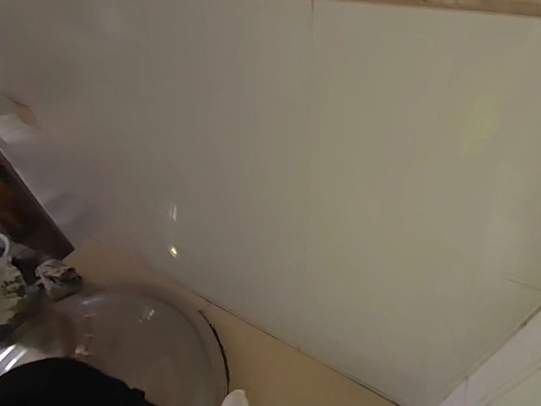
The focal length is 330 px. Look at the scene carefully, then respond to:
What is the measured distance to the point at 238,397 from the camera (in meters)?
0.599

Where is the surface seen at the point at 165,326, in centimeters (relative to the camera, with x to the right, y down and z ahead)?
(-32.3, 37.7, 101.0)

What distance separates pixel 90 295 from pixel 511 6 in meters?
1.317

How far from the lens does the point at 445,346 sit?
0.902 m

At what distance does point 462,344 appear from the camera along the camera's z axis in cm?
88.3

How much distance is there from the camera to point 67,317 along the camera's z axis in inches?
43.56

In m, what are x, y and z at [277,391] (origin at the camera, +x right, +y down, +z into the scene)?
(0.018, 0.544, 0.964)

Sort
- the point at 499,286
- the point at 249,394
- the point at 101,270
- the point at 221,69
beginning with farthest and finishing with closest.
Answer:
1. the point at 221,69
2. the point at 101,270
3. the point at 249,394
4. the point at 499,286

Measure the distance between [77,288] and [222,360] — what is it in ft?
1.882

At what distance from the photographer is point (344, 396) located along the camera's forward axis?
2.944ft

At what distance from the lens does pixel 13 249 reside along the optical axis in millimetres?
2032

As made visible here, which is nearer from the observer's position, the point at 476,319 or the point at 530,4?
the point at 530,4

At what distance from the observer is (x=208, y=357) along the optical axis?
948 millimetres

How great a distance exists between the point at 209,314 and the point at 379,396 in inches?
21.16

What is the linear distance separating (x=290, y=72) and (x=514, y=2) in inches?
40.71

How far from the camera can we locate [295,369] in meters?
0.977

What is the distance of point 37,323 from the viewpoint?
1027mm

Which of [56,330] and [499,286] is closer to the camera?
[499,286]

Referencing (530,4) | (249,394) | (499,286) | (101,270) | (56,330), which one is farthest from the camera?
(101,270)

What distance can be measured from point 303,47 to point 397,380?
1.117 meters

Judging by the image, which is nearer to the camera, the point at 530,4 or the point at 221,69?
the point at 530,4

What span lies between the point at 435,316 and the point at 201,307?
2.287ft

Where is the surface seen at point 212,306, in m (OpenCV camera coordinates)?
(-0.190, 0.335, 1.080)
